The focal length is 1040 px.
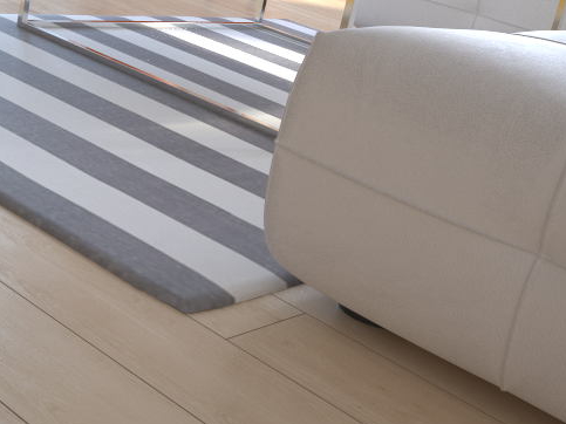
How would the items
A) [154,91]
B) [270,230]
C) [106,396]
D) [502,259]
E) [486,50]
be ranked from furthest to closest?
[154,91] > [270,230] > [486,50] > [502,259] > [106,396]

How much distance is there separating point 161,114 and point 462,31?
3.15 feet

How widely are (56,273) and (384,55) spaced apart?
552 mm

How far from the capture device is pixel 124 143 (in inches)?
81.8

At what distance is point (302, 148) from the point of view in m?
1.46

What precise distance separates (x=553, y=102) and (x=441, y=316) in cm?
31

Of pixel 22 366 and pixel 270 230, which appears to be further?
pixel 270 230

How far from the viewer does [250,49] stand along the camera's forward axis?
3.31 metres

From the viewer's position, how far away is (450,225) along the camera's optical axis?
4.39 feet

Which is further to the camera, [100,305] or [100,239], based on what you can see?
[100,239]

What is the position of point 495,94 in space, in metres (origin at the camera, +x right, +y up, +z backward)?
(0.26, 0.15, -1.31)

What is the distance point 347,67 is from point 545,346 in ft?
1.44

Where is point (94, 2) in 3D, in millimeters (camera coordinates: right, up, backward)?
(-660, 733, -3571)

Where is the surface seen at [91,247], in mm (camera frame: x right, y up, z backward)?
(-289, -54, -1559)

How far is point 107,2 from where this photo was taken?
3626mm

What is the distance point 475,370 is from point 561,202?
0.86 feet

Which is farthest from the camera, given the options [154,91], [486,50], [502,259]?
[154,91]

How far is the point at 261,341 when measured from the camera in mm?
1427

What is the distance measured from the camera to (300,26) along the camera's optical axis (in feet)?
13.1

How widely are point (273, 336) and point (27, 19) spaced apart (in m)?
1.88

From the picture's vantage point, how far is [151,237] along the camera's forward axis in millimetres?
1645

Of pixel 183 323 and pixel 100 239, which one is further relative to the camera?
pixel 100 239

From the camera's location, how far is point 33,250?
1524mm
